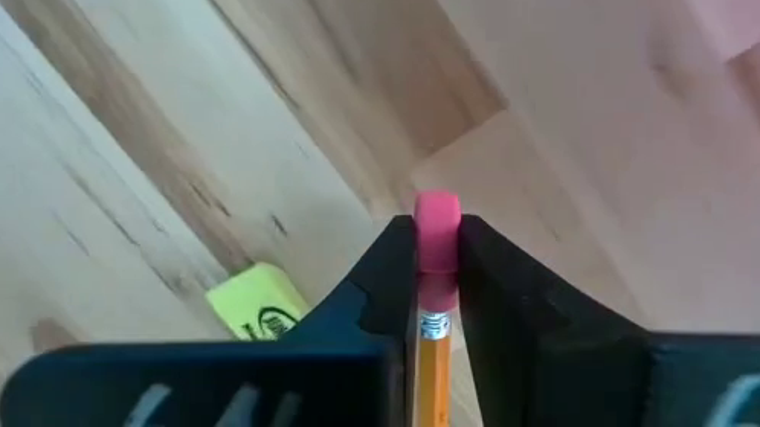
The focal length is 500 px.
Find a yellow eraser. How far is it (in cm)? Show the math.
Pixel: (252, 301)
Edge pixels: (225, 325), (290, 282)
Apparent size = sqrt((290 - 225)^2 + (325 - 282)^2) = 78 px
Actual size ≈ 2.1 cm
Depth = focal length * actual size / apparent size = 500 * 2.1 / 78 = 13.5 cm
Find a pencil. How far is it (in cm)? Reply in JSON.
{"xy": [434, 334], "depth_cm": 10.1}
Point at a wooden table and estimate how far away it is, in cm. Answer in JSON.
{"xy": [202, 60], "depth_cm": 12.1}
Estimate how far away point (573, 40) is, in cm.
11.2
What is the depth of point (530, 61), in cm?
11.4
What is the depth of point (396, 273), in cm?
7.8
